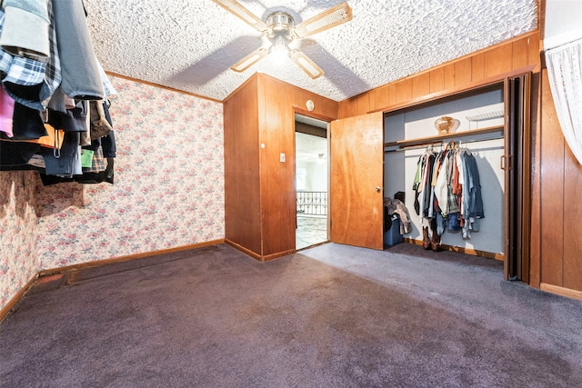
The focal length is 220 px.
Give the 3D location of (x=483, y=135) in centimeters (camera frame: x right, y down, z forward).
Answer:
(240, -73, 278)

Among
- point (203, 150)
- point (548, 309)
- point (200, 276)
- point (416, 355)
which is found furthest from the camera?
point (203, 150)

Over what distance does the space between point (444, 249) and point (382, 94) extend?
2300mm

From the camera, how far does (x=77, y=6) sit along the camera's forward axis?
872 millimetres

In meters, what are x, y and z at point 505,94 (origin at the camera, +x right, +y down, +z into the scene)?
(1.96, -0.91, 2.04)

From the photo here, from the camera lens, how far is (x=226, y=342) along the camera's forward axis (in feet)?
4.32

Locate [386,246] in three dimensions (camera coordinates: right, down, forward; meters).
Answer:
(1.39, 0.77, 3.24)

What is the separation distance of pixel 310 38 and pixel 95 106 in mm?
1750

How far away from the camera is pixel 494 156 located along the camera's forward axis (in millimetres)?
2715

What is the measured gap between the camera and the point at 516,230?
6.70 feet

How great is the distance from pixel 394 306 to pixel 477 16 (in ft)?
7.81

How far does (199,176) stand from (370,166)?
2.48 m

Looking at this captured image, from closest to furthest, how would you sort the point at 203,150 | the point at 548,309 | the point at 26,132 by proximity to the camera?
1. the point at 26,132
2. the point at 548,309
3. the point at 203,150

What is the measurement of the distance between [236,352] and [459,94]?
3.22 m

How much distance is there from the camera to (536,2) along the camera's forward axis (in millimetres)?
1642

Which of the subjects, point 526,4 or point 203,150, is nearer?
point 526,4

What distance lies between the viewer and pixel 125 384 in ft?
3.42

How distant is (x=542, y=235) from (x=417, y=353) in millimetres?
1662

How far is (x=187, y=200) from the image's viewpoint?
10.6 ft

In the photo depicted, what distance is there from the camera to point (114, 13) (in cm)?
171

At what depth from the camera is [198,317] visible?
156cm

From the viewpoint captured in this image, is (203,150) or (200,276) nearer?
(200,276)

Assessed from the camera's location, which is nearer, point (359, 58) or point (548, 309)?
point (548, 309)
